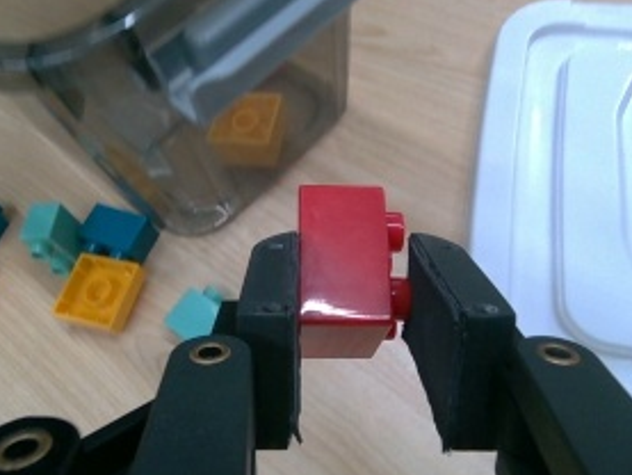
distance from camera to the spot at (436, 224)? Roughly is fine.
Maybe 23 cm.

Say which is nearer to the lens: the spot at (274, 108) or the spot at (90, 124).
Should be the spot at (90, 124).

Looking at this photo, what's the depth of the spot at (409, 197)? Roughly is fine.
It's roughly 24 cm from the lens.

